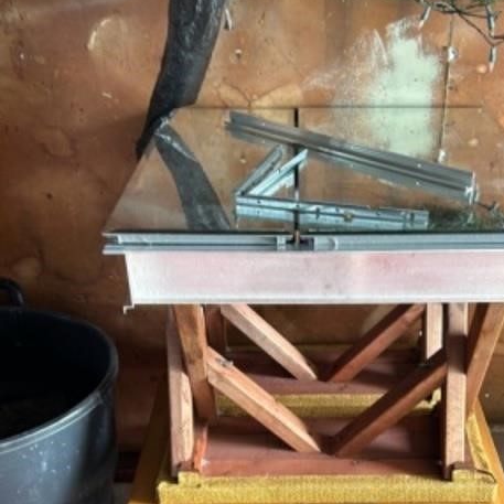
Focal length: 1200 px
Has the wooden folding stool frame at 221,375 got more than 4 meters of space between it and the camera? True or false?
false
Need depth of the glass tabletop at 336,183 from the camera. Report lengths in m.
1.99
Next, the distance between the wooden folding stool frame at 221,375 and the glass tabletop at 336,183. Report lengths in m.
0.38
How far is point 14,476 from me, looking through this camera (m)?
2.15
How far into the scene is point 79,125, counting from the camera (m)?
2.44
